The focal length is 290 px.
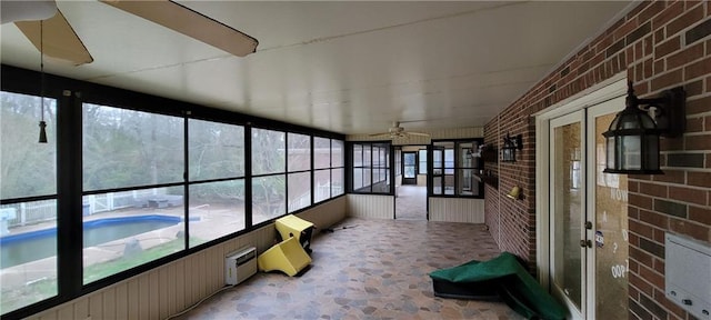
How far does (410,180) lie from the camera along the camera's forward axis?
55.2ft

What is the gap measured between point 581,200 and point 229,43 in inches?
107

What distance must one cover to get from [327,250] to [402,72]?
3777 mm

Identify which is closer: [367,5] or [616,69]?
[367,5]

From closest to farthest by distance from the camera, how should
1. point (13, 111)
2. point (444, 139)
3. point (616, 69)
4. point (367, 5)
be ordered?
point (367, 5)
point (616, 69)
point (13, 111)
point (444, 139)

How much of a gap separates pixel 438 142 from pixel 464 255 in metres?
3.31

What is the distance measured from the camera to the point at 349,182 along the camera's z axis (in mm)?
8227

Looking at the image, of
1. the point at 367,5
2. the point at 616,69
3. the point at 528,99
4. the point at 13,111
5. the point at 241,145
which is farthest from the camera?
the point at 241,145

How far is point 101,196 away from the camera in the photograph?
101 inches

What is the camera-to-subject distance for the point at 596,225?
2.14 m

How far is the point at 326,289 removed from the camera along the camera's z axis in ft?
11.9

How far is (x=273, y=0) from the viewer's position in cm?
120

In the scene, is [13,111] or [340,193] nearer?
[13,111]

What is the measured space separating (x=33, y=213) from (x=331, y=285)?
2893mm

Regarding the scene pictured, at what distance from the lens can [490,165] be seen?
18.8ft

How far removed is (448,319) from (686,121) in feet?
8.39

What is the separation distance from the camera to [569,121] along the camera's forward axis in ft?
8.27

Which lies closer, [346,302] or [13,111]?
[13,111]

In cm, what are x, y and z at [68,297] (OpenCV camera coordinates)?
(-226, 108, 229)

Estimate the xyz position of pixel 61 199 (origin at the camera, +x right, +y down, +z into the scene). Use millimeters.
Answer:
(-2308, 310, 2277)

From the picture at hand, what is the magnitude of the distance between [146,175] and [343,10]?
2.76 m

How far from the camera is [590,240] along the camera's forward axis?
220cm

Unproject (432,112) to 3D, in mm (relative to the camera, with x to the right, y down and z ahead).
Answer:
(1210, -740, 4543)
